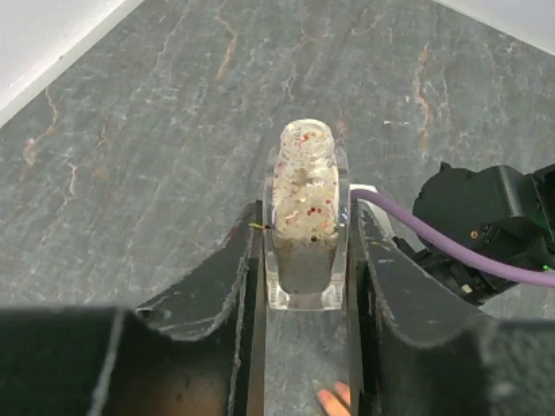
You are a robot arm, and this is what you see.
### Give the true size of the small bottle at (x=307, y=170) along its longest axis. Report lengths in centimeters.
4.8 centimeters.

